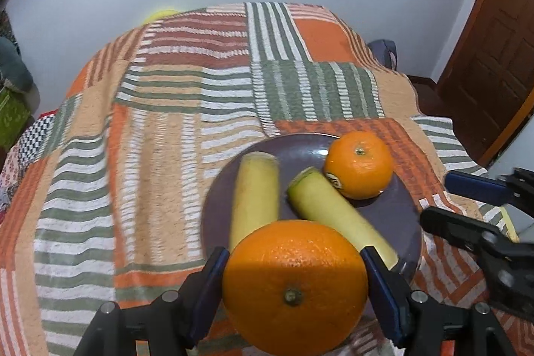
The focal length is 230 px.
how far between the big orange near (x=295, y=286) and the patchwork bedspread near (x=144, y=157)
a. 43 centimetres
b. 20 centimetres
-> b. 20 centimetres
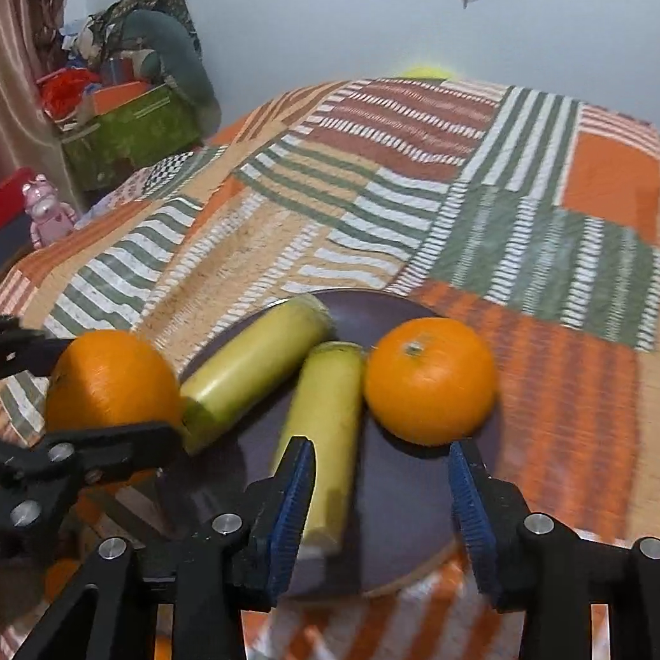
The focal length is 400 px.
how far between the big orange near (x=111, y=384) and the smaller orange near (x=428, y=378)
a. 6 centimetres
b. 13 centimetres
c. 25 centimetres
-> b. 13 centimetres
